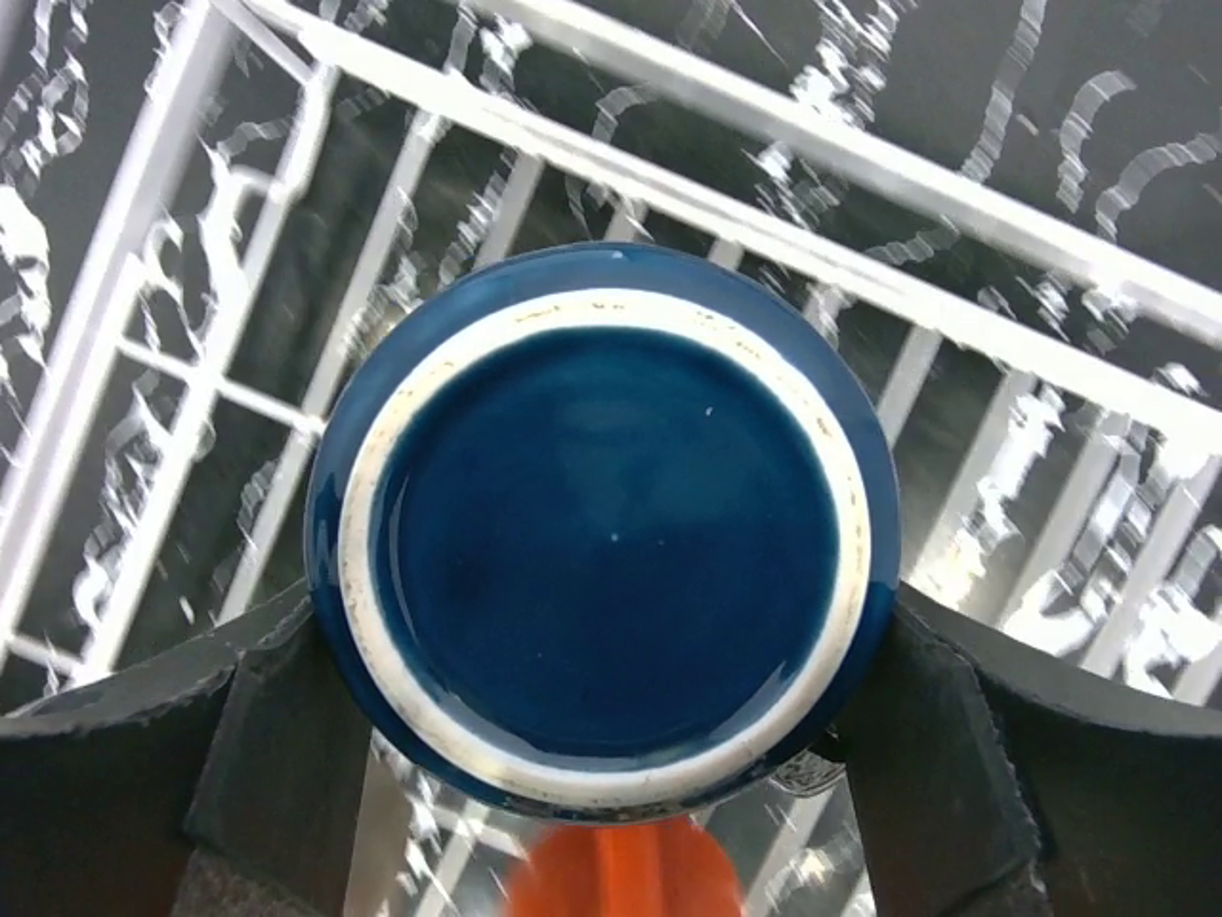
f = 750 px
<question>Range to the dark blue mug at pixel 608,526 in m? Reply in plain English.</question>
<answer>It's about 0.100 metres away.</answer>
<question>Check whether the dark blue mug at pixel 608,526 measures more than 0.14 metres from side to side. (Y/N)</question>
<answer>N</answer>
